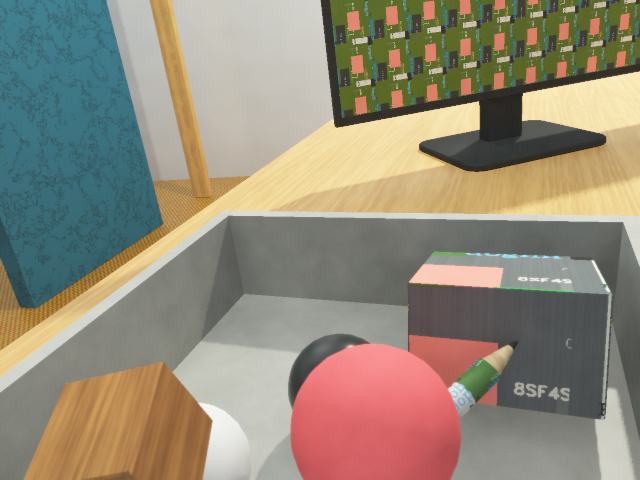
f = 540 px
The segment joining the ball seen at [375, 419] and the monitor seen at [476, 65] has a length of 25 inches.
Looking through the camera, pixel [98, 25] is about 86 inches away.
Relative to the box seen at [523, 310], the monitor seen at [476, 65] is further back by 18 inches.
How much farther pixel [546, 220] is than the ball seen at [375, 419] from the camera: 6 inches.
